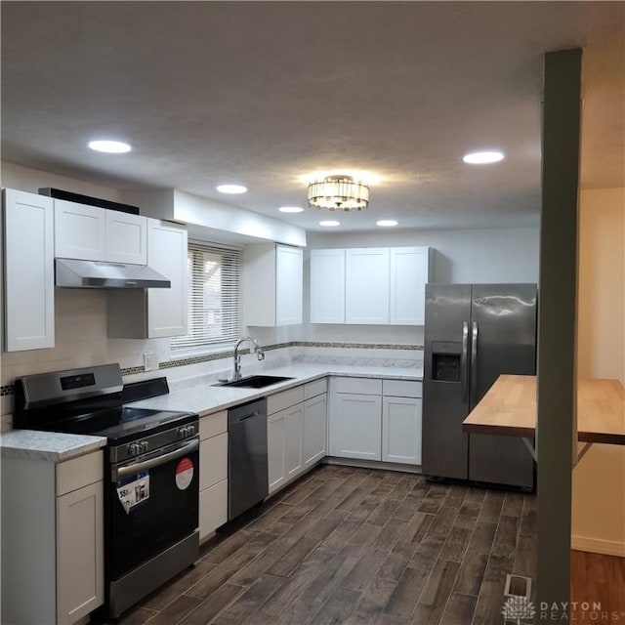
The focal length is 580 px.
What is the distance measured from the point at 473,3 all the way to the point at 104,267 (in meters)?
2.40

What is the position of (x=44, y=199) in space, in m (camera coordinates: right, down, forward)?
(-1.33, -0.56, 2.89)

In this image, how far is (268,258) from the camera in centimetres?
541

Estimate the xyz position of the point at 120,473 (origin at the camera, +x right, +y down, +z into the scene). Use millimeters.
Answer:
(-932, 780, 2834)

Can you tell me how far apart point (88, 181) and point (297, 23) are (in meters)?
2.43

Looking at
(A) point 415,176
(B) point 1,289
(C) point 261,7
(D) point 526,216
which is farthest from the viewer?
(D) point 526,216

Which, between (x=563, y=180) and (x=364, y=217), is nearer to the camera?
(x=563, y=180)

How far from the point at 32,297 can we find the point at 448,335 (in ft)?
11.1

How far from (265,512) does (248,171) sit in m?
2.50

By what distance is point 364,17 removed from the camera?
4.89ft

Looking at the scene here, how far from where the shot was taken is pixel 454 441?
5043 millimetres

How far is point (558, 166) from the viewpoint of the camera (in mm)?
1772

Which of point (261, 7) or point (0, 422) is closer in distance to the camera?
point (261, 7)

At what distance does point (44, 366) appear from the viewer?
326 centimetres

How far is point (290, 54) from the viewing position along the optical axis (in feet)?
5.65

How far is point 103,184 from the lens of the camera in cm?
366

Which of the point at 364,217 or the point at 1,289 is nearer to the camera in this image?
the point at 1,289

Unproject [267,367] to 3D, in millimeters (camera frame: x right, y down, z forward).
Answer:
(-446, 542, 5730)

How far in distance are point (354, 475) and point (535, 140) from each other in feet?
11.7

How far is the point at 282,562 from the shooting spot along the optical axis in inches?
137

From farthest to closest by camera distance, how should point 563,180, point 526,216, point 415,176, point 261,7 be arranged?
point 526,216, point 415,176, point 563,180, point 261,7

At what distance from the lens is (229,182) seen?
3559 millimetres

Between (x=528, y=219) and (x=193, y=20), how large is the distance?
4156mm
